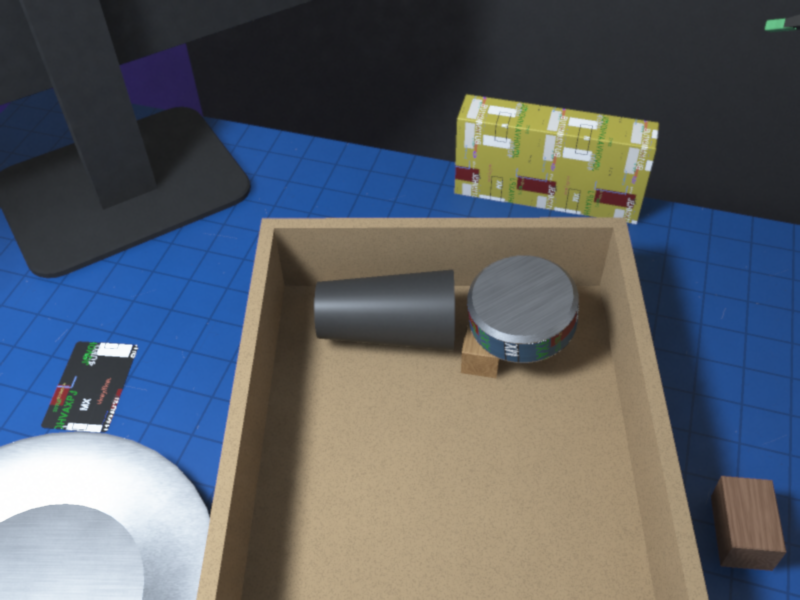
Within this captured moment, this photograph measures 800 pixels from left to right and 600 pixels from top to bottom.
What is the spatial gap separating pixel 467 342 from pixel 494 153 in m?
0.203

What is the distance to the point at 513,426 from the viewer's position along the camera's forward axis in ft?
2.190

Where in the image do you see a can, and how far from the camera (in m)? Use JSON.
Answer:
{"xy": [523, 308], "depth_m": 0.656}

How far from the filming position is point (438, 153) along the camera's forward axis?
1331 mm

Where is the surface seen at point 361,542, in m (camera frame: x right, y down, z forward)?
(-0.027, 0.170, 0.608)

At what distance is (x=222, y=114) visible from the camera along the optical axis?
4.612ft

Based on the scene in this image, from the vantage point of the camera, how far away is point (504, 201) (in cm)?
83.4

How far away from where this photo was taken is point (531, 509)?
0.622 metres

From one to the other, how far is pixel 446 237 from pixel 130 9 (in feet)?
1.091

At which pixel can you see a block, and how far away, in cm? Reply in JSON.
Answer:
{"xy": [747, 523], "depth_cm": 58.1}

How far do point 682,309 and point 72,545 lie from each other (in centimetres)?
51.9

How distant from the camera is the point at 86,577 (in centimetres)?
59.4

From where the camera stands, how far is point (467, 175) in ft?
2.697

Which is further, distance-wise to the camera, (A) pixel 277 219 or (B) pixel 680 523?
(A) pixel 277 219

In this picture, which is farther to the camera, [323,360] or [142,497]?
[323,360]

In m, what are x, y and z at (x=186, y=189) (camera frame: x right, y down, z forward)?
(-0.207, -0.107, 0.841)

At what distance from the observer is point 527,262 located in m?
0.682

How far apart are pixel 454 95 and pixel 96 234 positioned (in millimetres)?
613

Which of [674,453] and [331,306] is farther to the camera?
[331,306]
